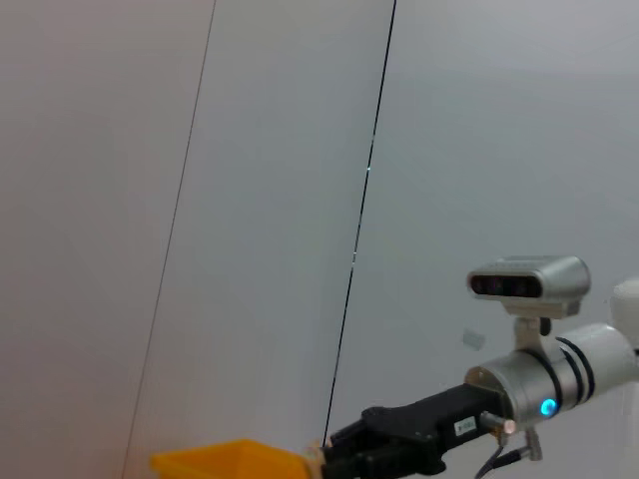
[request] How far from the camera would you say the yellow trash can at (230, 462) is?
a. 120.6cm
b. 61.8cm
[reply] b
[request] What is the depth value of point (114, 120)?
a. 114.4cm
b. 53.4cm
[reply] b
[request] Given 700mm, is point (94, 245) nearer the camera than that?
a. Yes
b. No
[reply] a
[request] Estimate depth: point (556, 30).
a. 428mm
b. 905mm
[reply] b
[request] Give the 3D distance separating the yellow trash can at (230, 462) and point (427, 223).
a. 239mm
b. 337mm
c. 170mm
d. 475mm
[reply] d
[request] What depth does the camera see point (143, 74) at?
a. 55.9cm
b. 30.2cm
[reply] a
